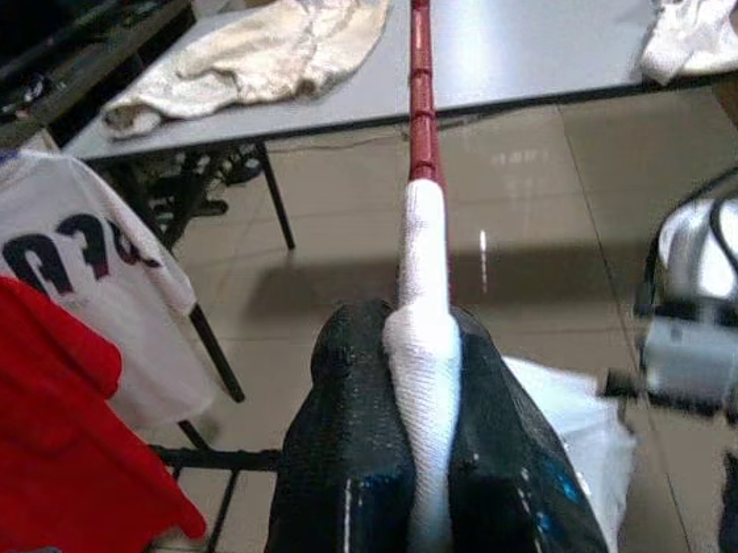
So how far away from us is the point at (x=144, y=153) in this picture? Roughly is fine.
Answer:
78 centimeters.
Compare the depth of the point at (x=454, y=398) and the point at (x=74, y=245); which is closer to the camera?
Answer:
The point at (x=454, y=398).
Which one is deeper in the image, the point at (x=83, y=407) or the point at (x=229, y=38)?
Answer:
The point at (x=229, y=38).
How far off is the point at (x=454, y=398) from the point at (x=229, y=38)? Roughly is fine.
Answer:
99 centimeters.
